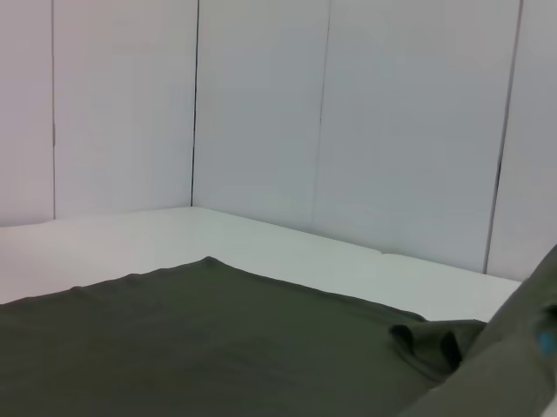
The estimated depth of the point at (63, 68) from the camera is 1064 mm.
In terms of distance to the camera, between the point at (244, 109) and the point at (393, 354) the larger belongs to the point at (244, 109).
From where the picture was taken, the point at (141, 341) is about 560 mm away.
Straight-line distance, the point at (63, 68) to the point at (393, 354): 863 mm.
